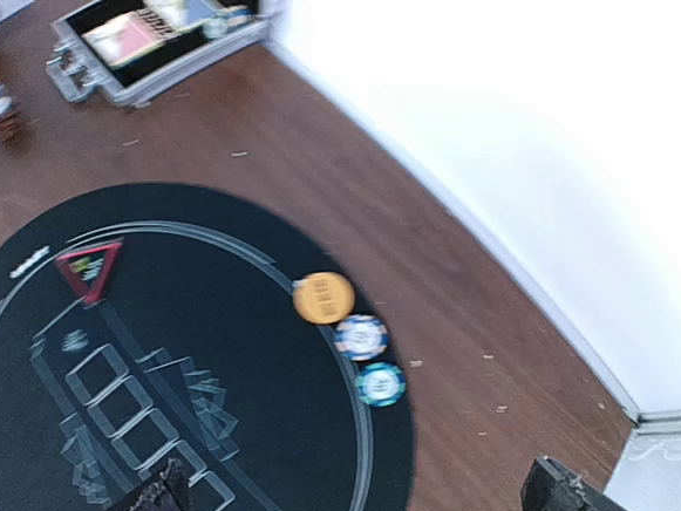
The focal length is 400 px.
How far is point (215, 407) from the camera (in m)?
0.32
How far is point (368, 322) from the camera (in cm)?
36.0
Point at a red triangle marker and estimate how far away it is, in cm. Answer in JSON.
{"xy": [84, 266], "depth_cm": 31.4}
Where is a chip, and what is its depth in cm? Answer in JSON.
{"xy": [381, 386], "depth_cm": 35.6}
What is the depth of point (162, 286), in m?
0.33
